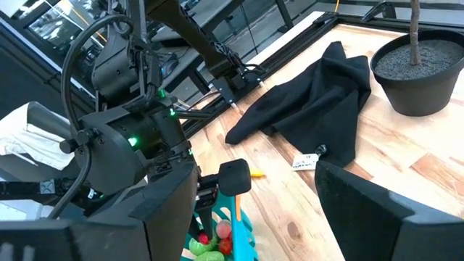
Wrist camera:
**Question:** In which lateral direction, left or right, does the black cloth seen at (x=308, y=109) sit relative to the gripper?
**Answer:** right

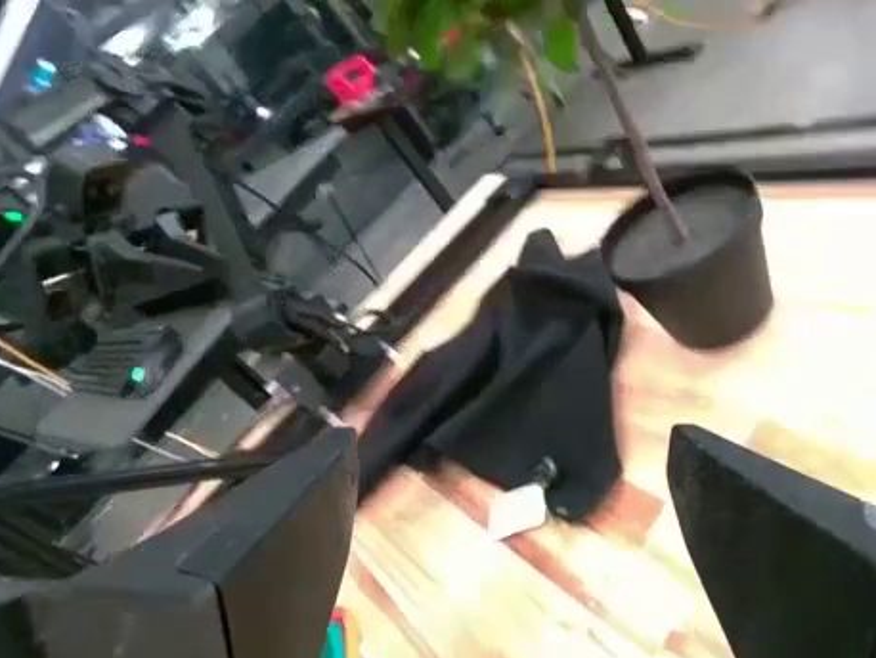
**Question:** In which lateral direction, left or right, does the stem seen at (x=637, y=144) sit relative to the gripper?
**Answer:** right

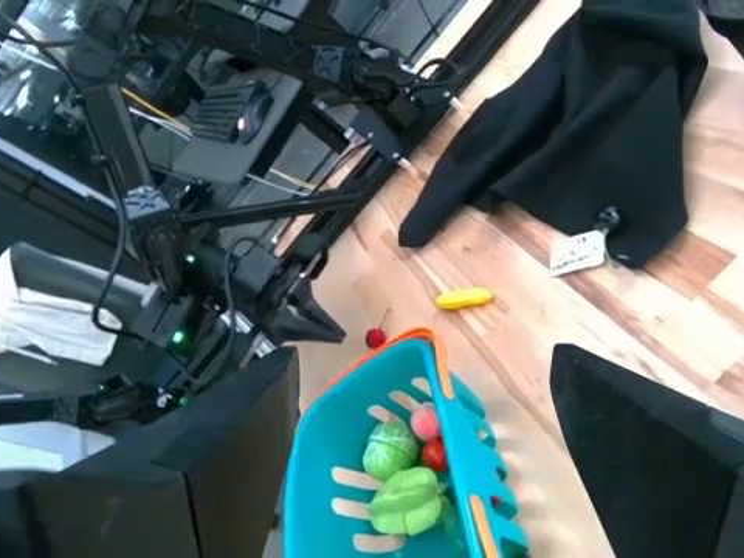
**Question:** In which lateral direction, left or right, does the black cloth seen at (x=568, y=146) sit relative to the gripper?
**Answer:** right

